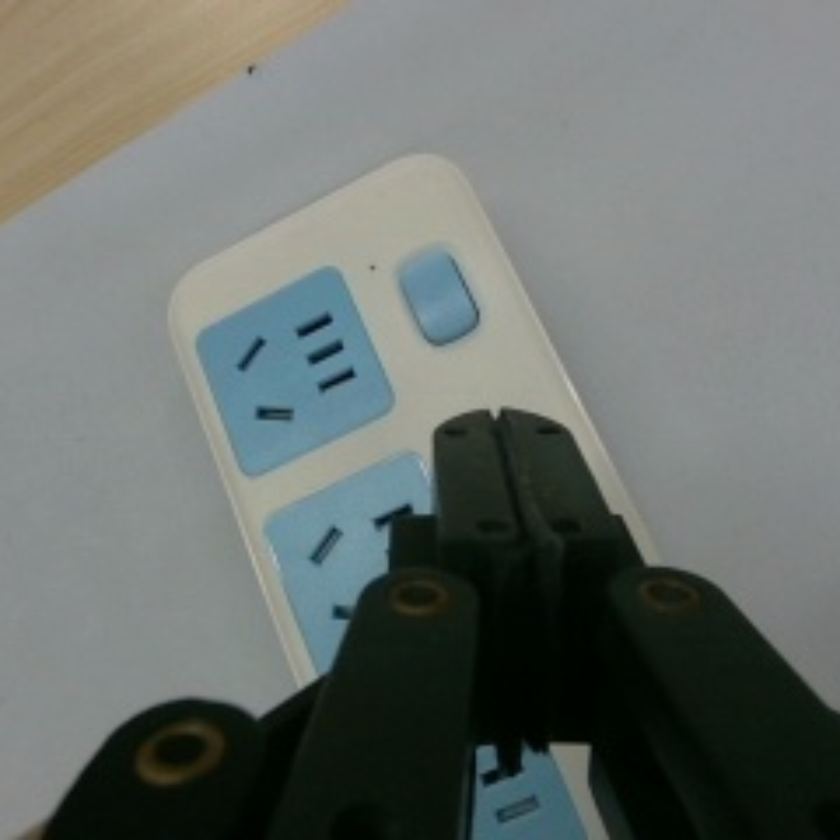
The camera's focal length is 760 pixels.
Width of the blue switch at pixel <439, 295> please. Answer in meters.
About 0.01 m.
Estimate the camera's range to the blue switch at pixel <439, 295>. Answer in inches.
About 6 in.
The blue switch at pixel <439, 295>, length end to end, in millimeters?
About 19 mm.
